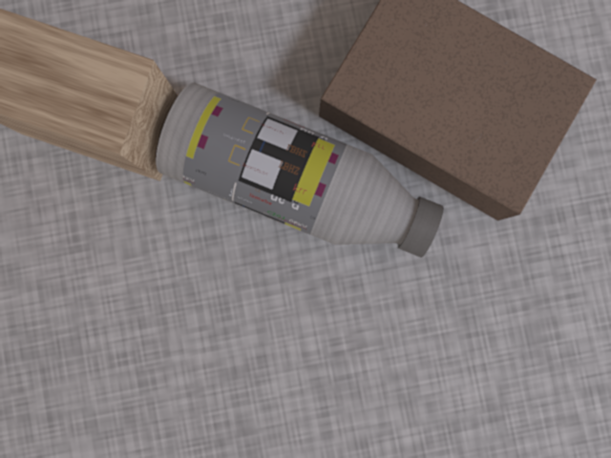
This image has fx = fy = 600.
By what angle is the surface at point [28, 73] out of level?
Around 0 degrees
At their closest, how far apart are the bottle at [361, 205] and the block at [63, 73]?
Around 0.2 inches
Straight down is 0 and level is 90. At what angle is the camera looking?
Around 4 degrees
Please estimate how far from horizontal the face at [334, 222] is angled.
Around 42 degrees
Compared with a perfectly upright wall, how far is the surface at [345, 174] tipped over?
Around 75 degrees
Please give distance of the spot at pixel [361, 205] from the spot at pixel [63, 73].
Around 5.9 inches
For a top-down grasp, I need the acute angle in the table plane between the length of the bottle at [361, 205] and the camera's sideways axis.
Around 22 degrees
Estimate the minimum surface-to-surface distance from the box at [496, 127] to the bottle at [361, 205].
Around 0.4 inches
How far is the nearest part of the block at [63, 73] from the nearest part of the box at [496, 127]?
Around 3.0 inches
